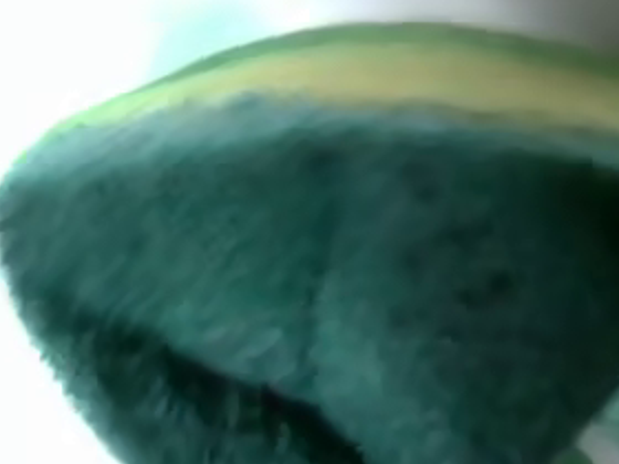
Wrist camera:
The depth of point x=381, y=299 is 7.0 centimetres.
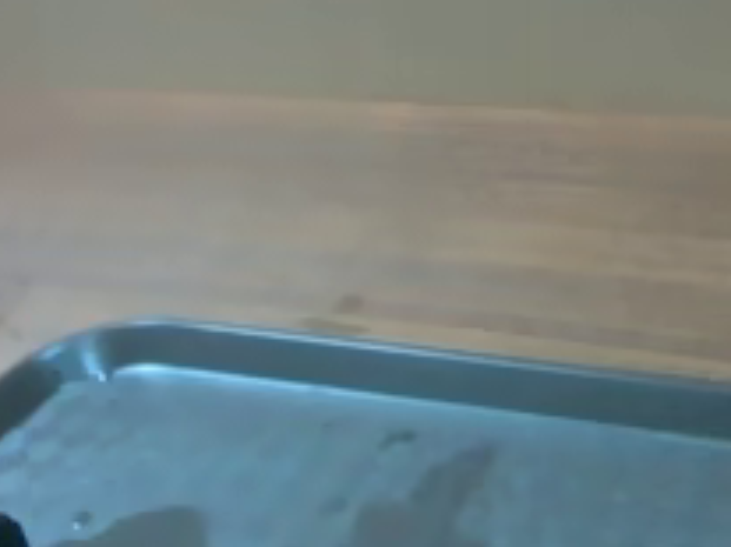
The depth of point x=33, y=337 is 54.2 centimetres.
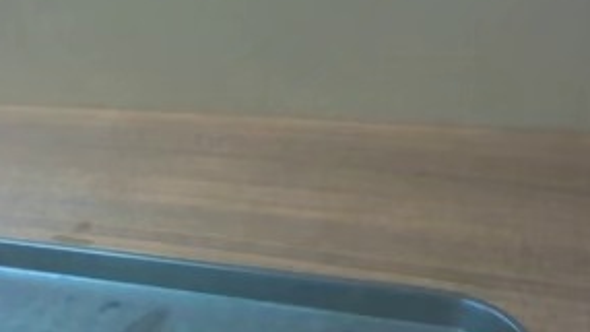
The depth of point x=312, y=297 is 39.9 centimetres.
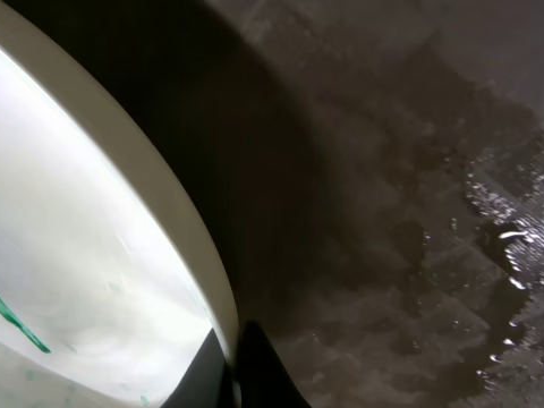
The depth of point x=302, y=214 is 8.8 centimetres.
